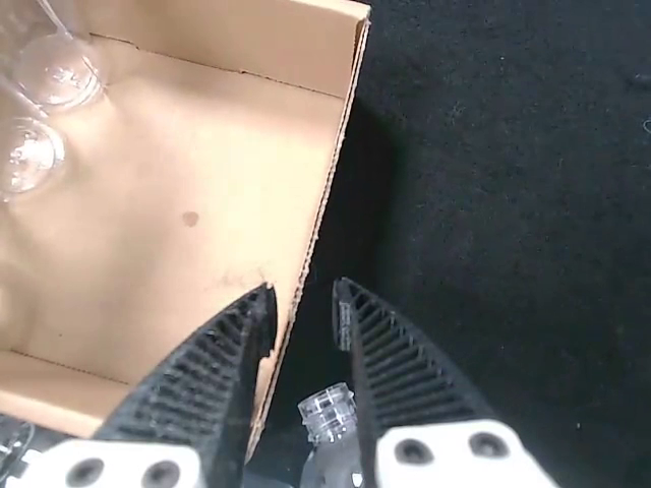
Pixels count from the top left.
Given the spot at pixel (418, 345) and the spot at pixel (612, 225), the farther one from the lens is the spot at pixel (612, 225).
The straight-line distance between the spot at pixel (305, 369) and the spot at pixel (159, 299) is 62 mm.
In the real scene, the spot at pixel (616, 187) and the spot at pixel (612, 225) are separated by 17 mm, point to point.
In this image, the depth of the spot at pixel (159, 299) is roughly 176 mm.
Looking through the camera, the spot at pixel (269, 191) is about 186 mm away.
